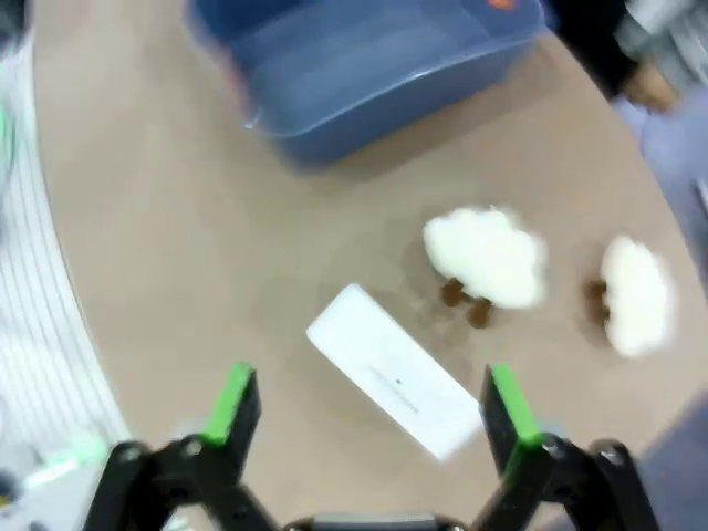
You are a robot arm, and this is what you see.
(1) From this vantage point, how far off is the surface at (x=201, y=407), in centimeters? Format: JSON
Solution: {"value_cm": 32.1}
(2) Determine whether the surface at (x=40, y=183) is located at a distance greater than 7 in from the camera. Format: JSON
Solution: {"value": true}
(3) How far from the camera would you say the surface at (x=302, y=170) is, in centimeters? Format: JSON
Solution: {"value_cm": 34.6}
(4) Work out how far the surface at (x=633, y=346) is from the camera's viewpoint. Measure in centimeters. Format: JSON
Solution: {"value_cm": 29.8}
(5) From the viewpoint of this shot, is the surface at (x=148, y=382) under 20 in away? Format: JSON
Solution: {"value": true}
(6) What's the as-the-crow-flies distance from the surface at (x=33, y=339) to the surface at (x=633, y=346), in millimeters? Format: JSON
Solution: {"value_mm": 598}
